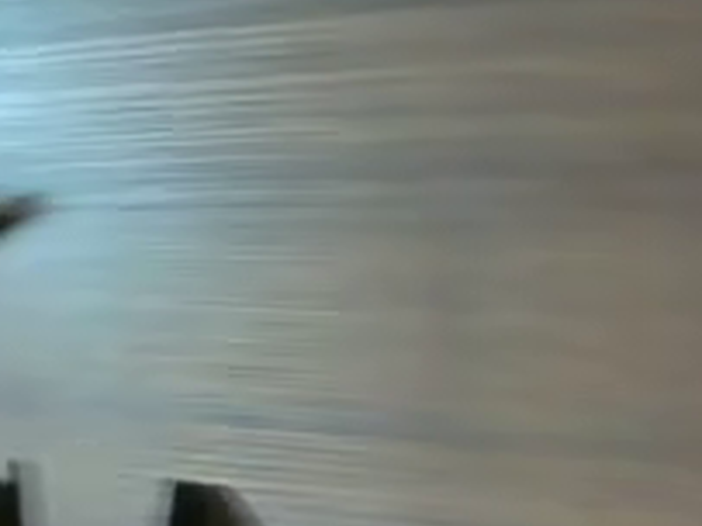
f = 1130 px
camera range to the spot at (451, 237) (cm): 26.5
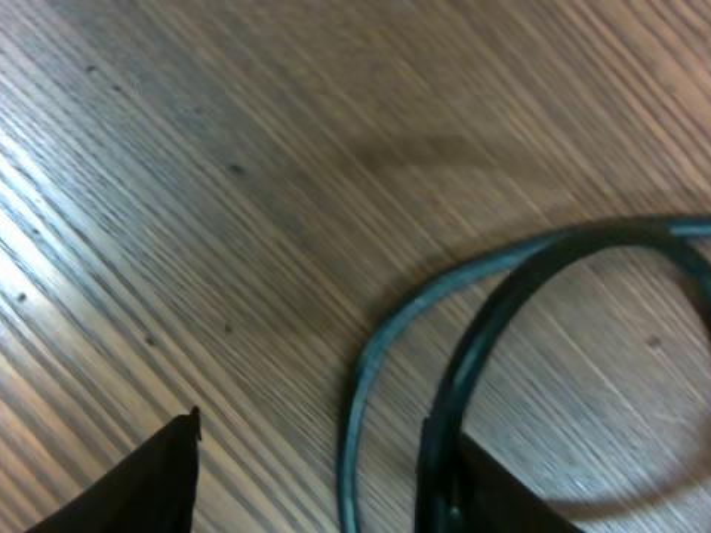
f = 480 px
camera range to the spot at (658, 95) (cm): 11.9
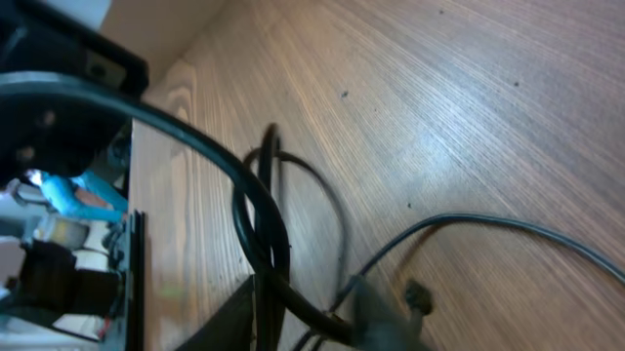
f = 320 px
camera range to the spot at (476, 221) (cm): 23.6
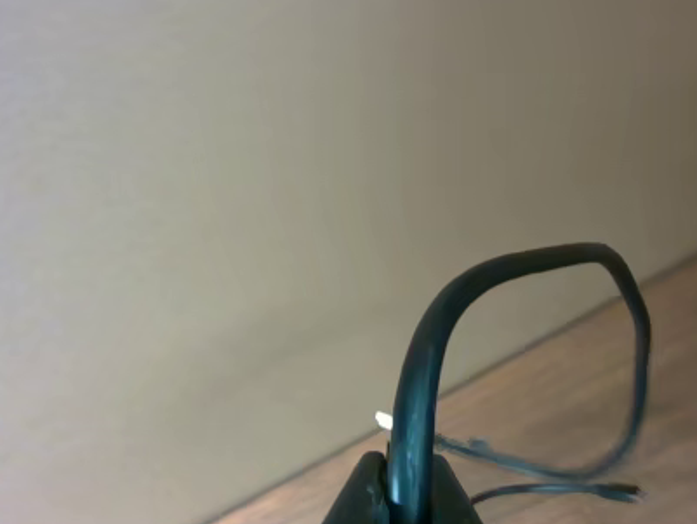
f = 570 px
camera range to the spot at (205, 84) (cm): 30.4
